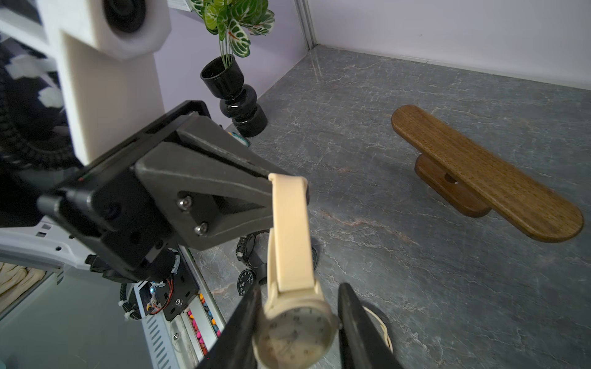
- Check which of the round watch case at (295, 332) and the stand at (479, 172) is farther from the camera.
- the stand
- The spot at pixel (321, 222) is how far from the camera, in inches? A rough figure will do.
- 16 inches
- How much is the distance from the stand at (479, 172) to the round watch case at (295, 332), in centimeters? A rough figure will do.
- 32 centimeters
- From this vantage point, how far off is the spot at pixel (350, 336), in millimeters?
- 65 millimeters
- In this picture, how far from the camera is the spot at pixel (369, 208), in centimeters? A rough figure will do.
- 38 centimeters
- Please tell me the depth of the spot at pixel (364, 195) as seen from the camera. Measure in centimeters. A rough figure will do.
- 40 centimeters
